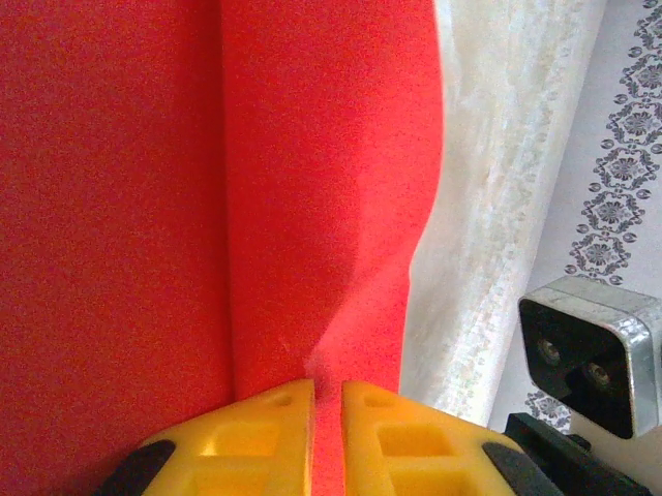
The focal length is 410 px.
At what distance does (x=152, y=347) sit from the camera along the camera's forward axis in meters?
0.06

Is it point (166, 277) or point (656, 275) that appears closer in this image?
point (166, 277)

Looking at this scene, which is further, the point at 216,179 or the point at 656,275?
the point at 656,275

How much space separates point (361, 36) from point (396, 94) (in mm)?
15

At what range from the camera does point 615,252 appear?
1.779ft

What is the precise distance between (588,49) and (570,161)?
6.52 inches

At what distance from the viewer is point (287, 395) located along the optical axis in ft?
0.27

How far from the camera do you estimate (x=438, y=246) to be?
16.9 cm

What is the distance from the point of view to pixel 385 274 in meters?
0.10

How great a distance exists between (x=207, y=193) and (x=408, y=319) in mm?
114

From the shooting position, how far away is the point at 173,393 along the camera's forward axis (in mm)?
65

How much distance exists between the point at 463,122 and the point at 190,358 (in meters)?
0.14

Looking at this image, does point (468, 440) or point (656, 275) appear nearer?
point (468, 440)

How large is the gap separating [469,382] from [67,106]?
34.5 centimetres

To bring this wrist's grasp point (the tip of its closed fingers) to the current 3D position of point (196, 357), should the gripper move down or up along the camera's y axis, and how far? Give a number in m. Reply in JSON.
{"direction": "up", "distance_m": 0.017}

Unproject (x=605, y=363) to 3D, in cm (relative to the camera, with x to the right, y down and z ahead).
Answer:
(8.4, 3.3, 12.0)

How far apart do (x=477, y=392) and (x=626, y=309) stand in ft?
0.99

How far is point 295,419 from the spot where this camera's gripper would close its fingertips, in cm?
2.4

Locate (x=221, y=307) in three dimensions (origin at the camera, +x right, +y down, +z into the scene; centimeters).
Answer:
(-1.8, 1.0, 7.2)

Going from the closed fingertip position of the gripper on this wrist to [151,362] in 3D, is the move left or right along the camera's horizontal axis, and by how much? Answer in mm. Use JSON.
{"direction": "left", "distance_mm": 27}

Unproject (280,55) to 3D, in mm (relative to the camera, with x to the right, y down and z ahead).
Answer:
(-7, -33, 68)

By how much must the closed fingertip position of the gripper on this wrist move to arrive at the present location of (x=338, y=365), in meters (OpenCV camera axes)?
(0.003, -0.007, 0.002)

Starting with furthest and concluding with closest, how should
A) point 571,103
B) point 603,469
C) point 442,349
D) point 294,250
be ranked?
1. point 571,103
2. point 442,349
3. point 603,469
4. point 294,250

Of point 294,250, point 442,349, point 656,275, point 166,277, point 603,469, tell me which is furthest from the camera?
point 656,275

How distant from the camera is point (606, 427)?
132mm

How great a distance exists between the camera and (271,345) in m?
0.08

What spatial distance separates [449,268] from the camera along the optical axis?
7.53 inches
